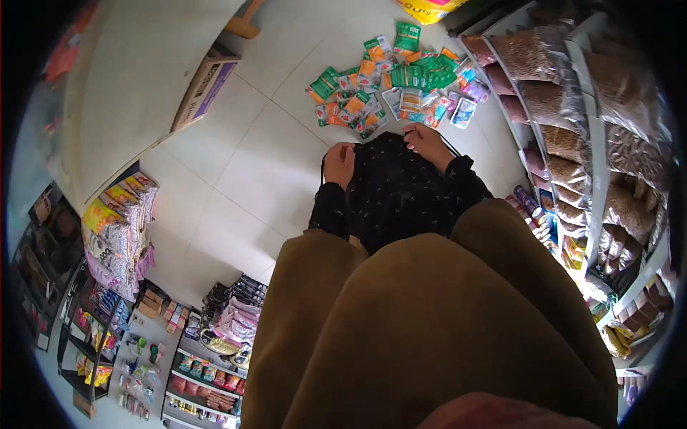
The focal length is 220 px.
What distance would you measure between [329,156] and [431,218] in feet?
1.096

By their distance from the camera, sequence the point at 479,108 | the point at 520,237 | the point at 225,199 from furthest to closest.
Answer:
the point at 225,199
the point at 479,108
the point at 520,237

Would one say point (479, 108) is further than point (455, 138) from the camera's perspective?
No

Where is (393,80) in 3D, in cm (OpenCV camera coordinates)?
(18.1, -53.7, 71.0)

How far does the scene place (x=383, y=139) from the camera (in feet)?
2.893

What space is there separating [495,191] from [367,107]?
33.07 inches

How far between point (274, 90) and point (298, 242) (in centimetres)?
69.8

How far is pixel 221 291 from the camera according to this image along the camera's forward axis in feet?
4.949

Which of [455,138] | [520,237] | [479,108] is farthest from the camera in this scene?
[455,138]

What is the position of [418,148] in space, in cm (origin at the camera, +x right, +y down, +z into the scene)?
(14.9, -15.0, 42.3)

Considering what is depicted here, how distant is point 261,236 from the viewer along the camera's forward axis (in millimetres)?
1177

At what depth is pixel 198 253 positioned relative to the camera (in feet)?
4.585

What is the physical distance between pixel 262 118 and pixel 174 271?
1.822 m

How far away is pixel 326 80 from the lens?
718 mm

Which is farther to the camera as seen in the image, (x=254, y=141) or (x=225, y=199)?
(x=225, y=199)

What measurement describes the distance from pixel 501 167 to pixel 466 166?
2.697 feet

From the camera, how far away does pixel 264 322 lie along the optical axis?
0.247 metres

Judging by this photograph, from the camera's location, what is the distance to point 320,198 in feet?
1.469

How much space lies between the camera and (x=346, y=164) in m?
0.457

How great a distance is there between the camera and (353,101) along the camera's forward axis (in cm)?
76.6

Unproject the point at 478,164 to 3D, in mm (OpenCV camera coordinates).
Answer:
(668, -286, 950)

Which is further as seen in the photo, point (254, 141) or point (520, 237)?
point (254, 141)

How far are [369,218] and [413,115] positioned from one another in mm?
474
